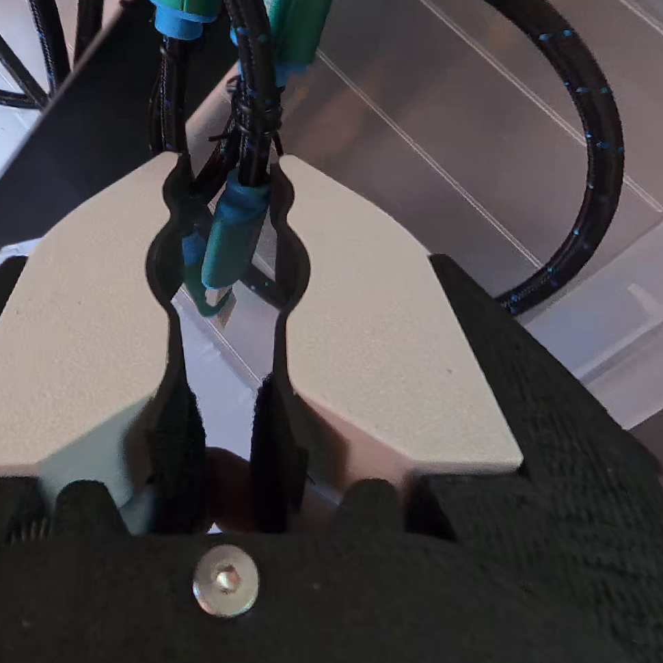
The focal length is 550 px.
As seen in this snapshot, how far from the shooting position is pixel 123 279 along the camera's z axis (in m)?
0.08

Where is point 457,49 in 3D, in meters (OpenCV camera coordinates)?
(0.040, -0.092, 0.170)

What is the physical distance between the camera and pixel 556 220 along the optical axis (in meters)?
0.18

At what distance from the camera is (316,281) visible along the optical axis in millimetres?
90

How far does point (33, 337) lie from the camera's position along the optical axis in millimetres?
75

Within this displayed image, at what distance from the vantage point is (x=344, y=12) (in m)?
0.17

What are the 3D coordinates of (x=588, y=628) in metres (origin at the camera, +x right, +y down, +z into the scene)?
(0.020, 0.023, 0.058)

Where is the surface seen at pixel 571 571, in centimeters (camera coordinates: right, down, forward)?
(2.2, 2.1, 6.5)

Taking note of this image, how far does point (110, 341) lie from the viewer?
0.250 feet

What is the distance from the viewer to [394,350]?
3.22 inches

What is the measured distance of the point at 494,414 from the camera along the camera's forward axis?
0.08m

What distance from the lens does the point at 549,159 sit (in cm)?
17.7
